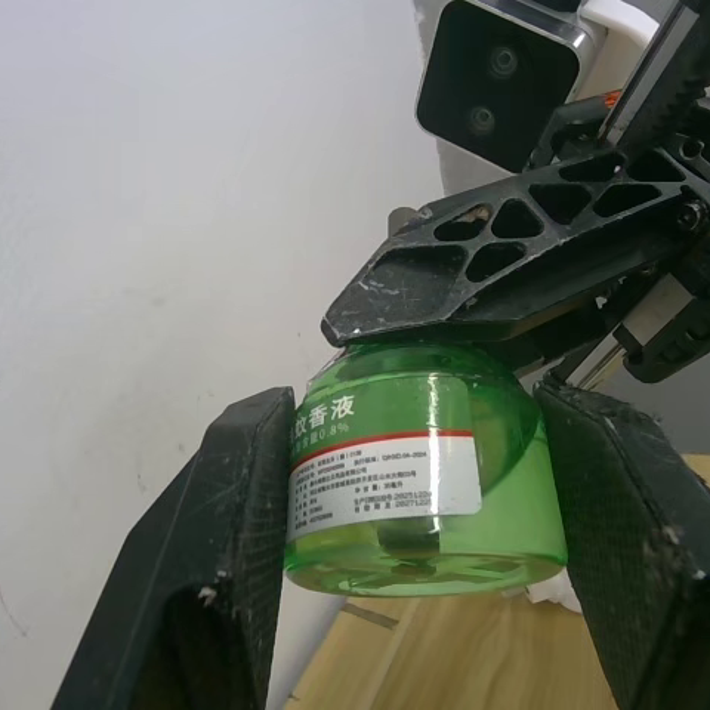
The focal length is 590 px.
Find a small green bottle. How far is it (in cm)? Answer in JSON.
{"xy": [422, 488], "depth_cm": 7.3}
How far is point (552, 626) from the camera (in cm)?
35.3
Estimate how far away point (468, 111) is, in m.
0.16
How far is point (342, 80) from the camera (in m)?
0.49
